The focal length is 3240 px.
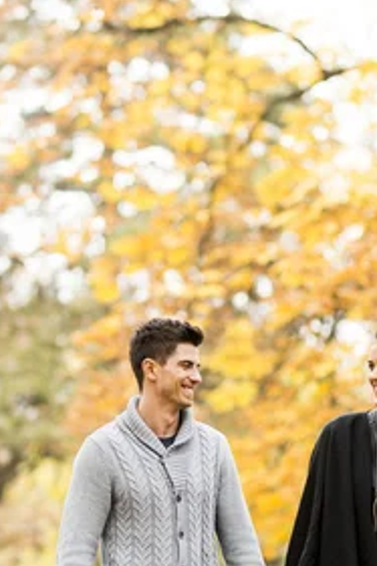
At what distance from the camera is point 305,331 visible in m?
27.1

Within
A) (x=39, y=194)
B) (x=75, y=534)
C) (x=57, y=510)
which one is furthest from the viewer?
(x=57, y=510)

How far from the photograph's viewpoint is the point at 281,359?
27342 mm

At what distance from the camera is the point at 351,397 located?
28.8 m

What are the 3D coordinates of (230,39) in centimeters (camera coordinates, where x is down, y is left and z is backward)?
(-289, -50, -3845)

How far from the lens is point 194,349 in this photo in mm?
11450

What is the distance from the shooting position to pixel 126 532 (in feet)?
36.9

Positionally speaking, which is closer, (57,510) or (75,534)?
(75,534)

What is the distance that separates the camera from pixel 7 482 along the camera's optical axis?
154 feet

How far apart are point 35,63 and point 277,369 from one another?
153 inches

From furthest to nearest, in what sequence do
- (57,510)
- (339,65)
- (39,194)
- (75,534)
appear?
(57,510) > (39,194) > (339,65) > (75,534)

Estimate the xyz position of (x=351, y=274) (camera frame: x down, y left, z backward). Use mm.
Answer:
(-63, -1273, -25245)

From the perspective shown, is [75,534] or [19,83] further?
[19,83]

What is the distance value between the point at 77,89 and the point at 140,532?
17.6 m

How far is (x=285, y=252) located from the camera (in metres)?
26.6

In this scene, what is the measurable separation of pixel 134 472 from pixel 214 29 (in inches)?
848

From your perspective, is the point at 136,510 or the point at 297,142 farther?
the point at 297,142

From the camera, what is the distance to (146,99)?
28.2 metres

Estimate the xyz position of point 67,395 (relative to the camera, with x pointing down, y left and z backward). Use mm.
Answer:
(1463, 1568, -41932)

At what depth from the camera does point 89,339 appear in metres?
29.3

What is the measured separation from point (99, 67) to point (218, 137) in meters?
6.36

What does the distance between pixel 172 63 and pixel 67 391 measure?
28.0ft

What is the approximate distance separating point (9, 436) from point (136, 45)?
14.6m
